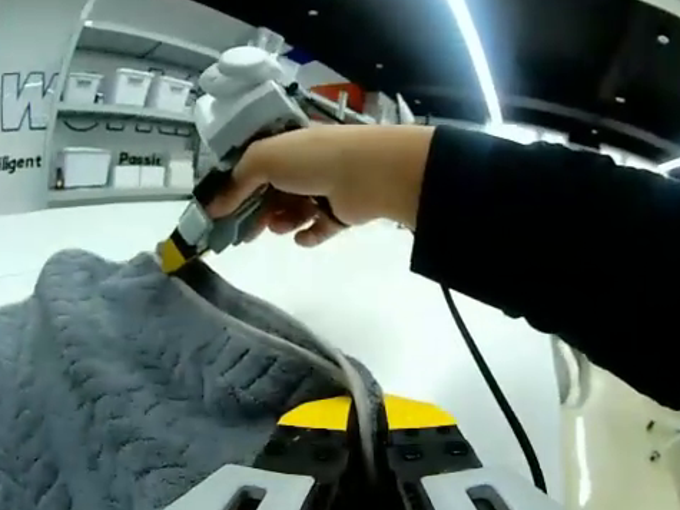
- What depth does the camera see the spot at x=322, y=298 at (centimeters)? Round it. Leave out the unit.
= 37
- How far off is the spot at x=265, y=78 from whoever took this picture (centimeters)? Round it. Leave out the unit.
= 17
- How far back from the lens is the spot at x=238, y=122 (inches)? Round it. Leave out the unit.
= 7
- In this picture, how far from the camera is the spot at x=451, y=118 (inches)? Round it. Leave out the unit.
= 216
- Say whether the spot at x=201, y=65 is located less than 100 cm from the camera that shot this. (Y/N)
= N
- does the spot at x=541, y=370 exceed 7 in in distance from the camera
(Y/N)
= Y
